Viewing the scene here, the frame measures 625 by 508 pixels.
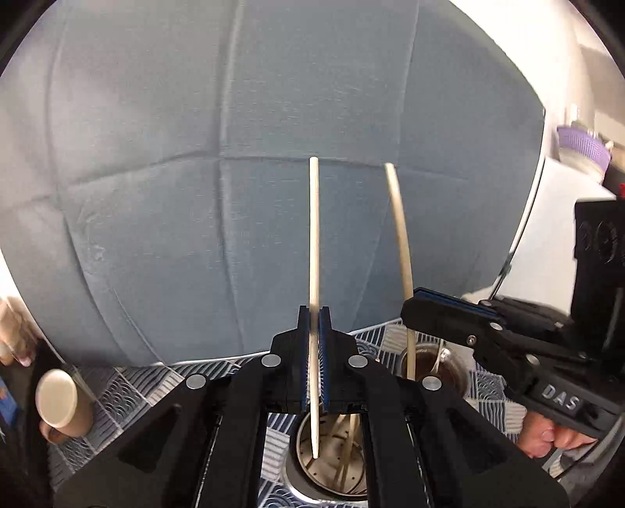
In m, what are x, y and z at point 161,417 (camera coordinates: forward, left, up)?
(0.047, 0.043, -0.047)

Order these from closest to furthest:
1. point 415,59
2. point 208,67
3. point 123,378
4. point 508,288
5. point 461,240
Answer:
point 208,67
point 415,59
point 123,378
point 461,240
point 508,288

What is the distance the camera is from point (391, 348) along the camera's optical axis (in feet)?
1.40

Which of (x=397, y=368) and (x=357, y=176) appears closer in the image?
(x=357, y=176)

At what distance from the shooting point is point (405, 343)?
43.7 centimetres

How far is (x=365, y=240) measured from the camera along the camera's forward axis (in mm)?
322

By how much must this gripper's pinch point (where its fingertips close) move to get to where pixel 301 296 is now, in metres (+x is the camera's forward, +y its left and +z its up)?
(0.207, 0.014, -0.024)

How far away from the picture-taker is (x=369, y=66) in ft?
0.65

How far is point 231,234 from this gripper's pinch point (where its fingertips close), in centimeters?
15.6

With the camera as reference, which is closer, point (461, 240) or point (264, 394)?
point (264, 394)

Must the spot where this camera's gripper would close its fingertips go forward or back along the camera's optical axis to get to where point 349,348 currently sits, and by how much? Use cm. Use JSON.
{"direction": "back", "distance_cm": 4.3}

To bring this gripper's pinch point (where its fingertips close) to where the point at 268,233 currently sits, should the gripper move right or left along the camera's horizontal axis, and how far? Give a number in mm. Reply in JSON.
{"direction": "left", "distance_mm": 48}

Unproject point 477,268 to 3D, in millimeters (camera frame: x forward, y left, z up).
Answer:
(526, -436, -36)

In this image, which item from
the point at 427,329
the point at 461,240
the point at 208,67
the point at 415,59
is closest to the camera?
the point at 427,329

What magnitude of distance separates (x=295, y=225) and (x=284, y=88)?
150 mm

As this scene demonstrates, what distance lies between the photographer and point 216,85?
0.540 ft

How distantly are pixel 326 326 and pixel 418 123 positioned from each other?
28.4 cm

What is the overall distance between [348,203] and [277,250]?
100 mm

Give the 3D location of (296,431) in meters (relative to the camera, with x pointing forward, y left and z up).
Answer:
(0.150, 0.012, -0.137)

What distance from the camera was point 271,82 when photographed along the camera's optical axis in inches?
7.11

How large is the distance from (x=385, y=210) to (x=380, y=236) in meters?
0.04

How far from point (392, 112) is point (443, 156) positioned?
11.7 centimetres

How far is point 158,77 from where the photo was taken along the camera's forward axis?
137 millimetres

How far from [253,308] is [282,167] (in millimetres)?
192

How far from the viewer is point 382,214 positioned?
31.0 centimetres

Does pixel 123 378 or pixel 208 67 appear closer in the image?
pixel 208 67

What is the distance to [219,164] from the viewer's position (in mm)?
205
